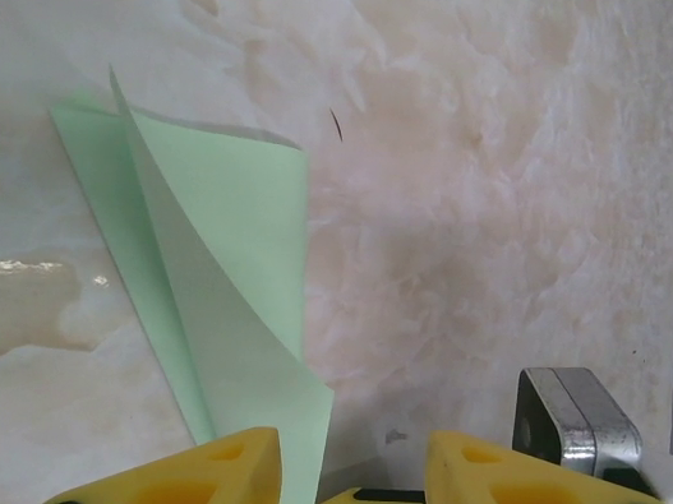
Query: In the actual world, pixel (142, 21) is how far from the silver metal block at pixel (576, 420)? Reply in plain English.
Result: The estimated distance from the silver metal block at pixel (576, 420) to pixel (142, 21) is 16.3 centimeters.
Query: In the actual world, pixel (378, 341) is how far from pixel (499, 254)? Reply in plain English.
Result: The estimated distance from pixel (499, 254) to pixel (378, 341) is 10.3 centimeters.
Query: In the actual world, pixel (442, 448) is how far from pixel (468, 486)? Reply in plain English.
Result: The estimated distance from pixel (468, 486) to pixel (442, 448) is 1.3 centimeters.
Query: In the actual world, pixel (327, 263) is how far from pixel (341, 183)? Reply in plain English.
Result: The estimated distance from pixel (341, 183) to pixel (327, 263) is 3.3 centimeters.
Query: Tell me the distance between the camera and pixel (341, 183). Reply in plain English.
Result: From where the picture was taken, pixel (341, 183) is about 20.2 centimeters away.
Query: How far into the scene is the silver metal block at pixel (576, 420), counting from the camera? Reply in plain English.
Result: Looking through the camera, the silver metal block at pixel (576, 420) is about 12.4 centimeters away.
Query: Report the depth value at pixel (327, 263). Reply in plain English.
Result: From the look of it, pixel (327, 263) is 19.7 centimeters from the camera.
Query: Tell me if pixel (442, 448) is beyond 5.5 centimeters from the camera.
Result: Yes.
